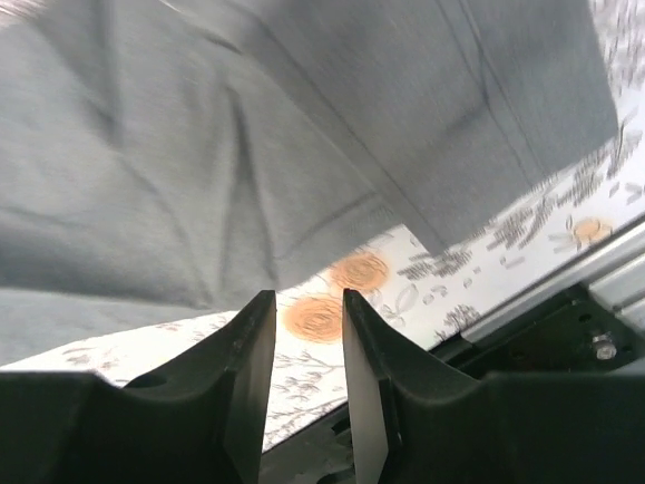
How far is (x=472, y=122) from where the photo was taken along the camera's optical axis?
0.164 meters

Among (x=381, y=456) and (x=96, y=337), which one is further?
(x=96, y=337)

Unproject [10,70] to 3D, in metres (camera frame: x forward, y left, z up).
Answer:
(0.157, 0.115, 0.063)

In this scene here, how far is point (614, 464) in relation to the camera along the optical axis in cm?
3.0

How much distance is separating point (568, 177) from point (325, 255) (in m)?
0.108

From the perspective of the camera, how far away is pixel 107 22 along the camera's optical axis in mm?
146

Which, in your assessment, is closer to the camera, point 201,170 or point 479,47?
point 479,47

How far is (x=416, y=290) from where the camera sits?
0.223m

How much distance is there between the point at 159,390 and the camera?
0.066 m

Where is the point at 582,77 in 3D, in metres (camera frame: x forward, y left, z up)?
(0.154, -0.091, 0.057)

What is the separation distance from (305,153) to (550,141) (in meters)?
0.095

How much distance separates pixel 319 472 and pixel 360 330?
30.2cm

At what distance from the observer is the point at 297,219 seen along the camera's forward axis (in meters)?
0.197

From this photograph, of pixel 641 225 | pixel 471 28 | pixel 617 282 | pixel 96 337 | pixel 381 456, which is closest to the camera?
pixel 381 456

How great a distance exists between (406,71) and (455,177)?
0.164 ft

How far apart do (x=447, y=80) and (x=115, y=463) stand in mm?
151

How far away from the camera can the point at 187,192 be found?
0.189m

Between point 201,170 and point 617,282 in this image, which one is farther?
point 617,282

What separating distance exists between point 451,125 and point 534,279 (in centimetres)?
9.8

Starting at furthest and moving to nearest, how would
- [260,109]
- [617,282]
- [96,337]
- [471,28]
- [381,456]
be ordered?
[96,337] > [617,282] > [260,109] > [471,28] > [381,456]

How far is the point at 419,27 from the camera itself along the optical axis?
140mm

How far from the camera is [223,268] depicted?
21.7cm

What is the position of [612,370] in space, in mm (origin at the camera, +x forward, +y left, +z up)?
(253, -167, -74)
